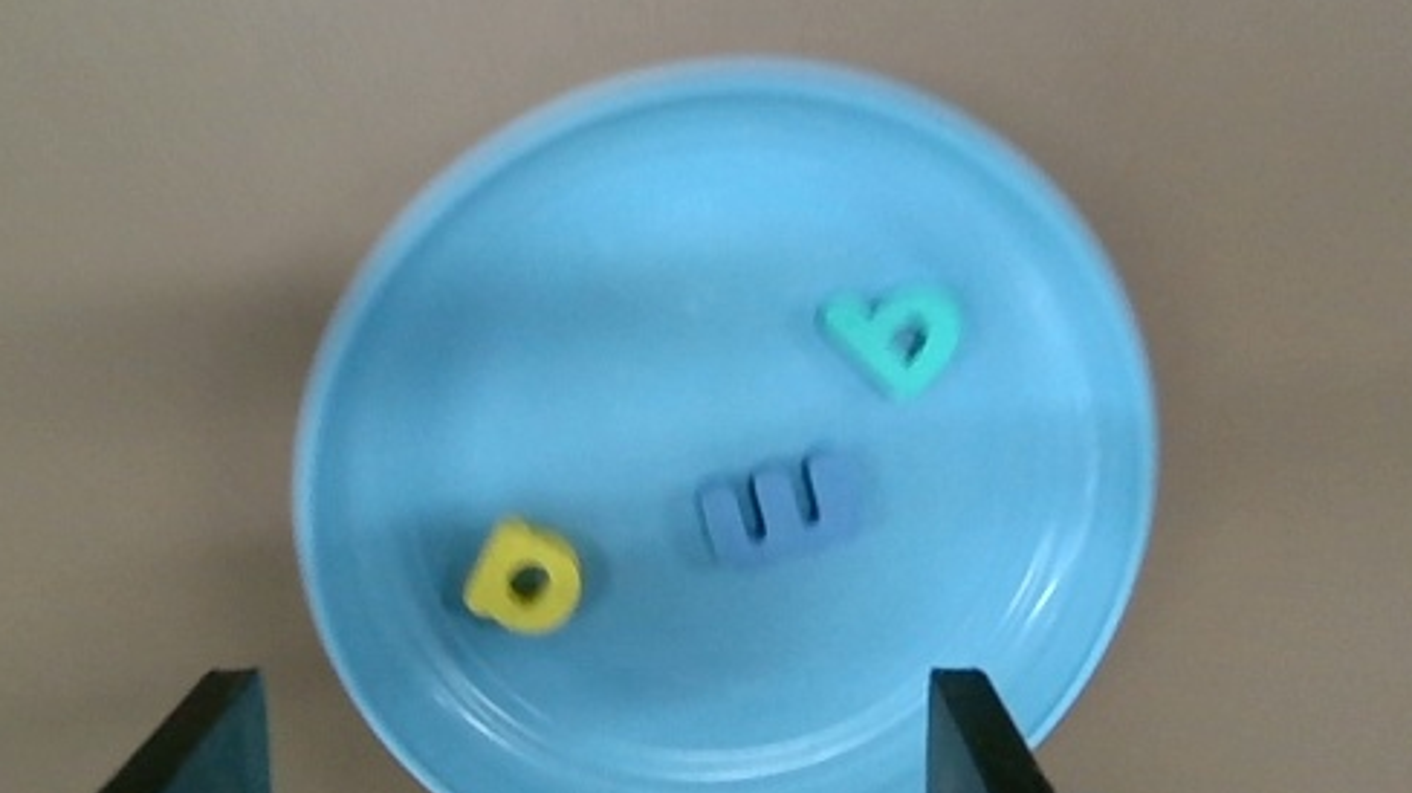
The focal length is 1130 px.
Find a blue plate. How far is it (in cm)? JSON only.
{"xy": [588, 337], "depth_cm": 26.7}
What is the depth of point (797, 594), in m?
0.283
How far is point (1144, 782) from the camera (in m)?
0.312
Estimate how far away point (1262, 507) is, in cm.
30.2
